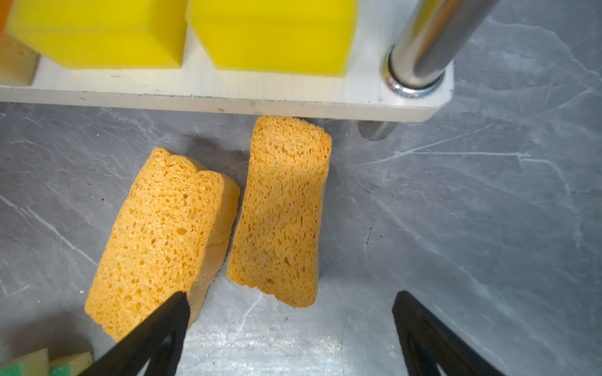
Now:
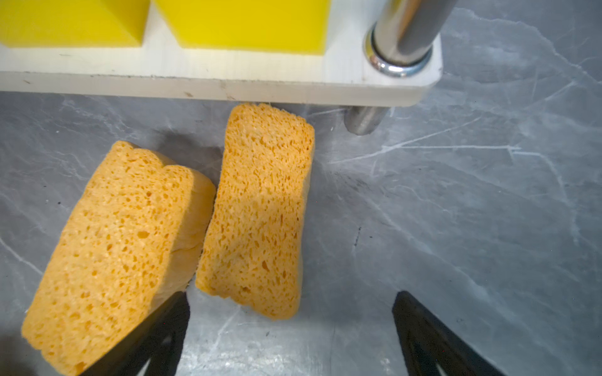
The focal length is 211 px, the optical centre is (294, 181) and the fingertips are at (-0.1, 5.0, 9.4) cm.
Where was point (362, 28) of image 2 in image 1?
[380, 50]
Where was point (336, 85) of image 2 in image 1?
[355, 105]
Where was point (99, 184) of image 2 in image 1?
[142, 186]
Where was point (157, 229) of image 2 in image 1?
[193, 227]
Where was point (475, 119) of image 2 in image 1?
[486, 126]
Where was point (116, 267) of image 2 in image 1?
[160, 259]
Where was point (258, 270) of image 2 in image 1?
[281, 265]
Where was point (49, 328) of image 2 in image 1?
[107, 307]
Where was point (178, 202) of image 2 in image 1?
[210, 203]
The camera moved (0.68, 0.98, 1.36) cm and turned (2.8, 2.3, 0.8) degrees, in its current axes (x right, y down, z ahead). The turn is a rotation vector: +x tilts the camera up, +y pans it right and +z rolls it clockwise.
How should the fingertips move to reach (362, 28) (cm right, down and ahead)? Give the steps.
Match in image 1: (380, 50)
Lens distortion: small
Without the rotation = (380, 50) rotated by (-2.8, -2.3, -0.8) degrees = (366, 65)
Shift in y = 65 - 28 = 37 px
Pixels from centre = 65 - 181 = -116 px
Depth = (focal length * move down - pixels from centre * move ahead) / shift = (211 * 0.98 - (-116) * 1.36) / 37 = (206.78 - (-157.76)) / 37 = 364.54 / 37 = 9.9 cm
Right of the camera ~ 3.2 cm
Down from the camera ~ -6.7 cm
From the fingertips = (right, down, depth) - fingertips = (3.2, -6.7, 9.9) - (-0.1, 5.0, 9.4) = (3.3, -11.7, 0.5) cm
Between the fingers? no
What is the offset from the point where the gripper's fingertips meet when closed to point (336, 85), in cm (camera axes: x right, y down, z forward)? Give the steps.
Match in image 1: (355, 105)
Lens distortion: small
Without the rotation = (355, 105) rotated by (-2.8, -2.3, -0.8) degrees = (344, 116)
Shift in y = 116 - 85 = 31 px
Pixels from centre = 116 - 181 = -65 px
Depth = (focal length * move down - pixels from centre * move ahead) / shift = (211 * 0.98 - (-65) * 1.36) / 31 = (206.78 - (-88.4)) / 31 = 295.18 / 31 = 9.5 cm
Right of the camera ~ 1.9 cm
Down from the camera ~ -4.1 cm
From the fingertips = (right, down, depth) - fingertips = (1.9, -4.1, 9.5) - (-0.1, 5.0, 9.4) = (2.0, -9.1, 0.1) cm
Between the fingers? no
